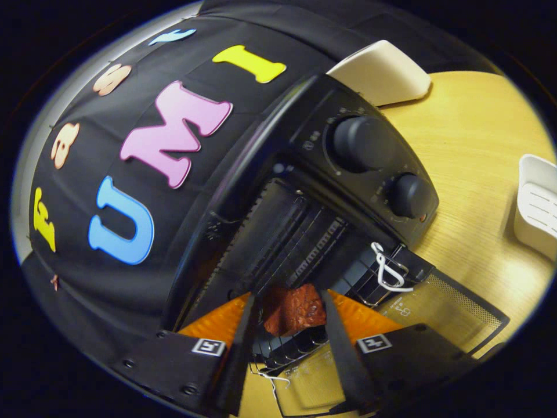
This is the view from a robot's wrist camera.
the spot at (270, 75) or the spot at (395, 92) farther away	the spot at (270, 75)
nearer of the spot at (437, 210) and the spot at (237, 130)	the spot at (437, 210)
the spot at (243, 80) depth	20.0 in
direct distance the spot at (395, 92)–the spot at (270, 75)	18.3 in
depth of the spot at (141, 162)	19.6 in
